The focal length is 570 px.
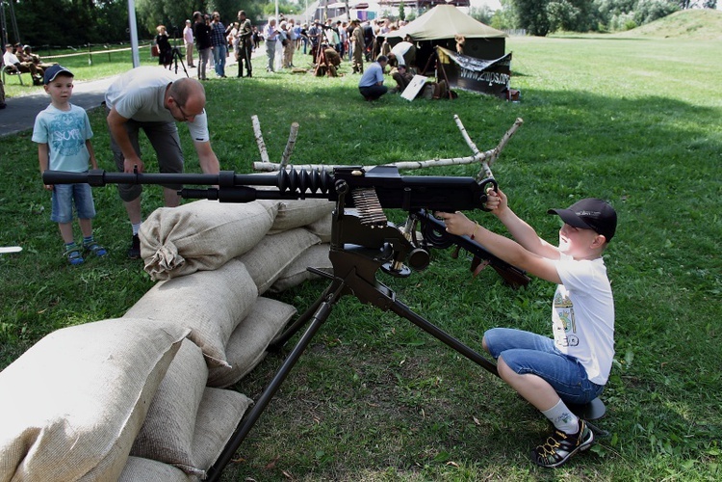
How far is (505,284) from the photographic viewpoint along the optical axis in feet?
15.1

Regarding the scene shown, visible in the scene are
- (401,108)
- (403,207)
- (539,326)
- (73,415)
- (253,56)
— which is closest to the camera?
(73,415)

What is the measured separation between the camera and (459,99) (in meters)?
13.7

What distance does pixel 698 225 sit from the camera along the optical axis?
591cm

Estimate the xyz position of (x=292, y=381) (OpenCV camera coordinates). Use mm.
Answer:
(-405, 825, 3371)

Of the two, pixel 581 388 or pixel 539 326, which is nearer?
pixel 581 388

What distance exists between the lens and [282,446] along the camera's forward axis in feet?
9.40

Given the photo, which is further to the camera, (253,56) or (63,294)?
(253,56)

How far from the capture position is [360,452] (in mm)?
2850

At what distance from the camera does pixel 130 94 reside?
14.5ft

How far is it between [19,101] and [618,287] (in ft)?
44.5

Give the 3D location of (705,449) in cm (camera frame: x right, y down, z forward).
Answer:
(177, 107, 294)

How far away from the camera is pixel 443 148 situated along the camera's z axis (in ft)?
29.2

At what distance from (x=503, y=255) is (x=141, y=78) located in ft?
10.7

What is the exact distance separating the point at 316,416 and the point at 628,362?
202 cm

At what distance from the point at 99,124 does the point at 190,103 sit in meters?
7.05

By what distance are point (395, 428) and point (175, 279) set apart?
1527 millimetres

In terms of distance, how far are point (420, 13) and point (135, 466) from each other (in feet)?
222

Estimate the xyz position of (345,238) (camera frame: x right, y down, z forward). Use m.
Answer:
(-0.07, -0.01, 2.59)

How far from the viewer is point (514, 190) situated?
6727mm

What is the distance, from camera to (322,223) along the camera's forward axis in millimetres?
4656

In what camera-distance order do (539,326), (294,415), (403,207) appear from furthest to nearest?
(539,326) > (294,415) > (403,207)

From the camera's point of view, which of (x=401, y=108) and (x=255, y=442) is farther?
(x=401, y=108)
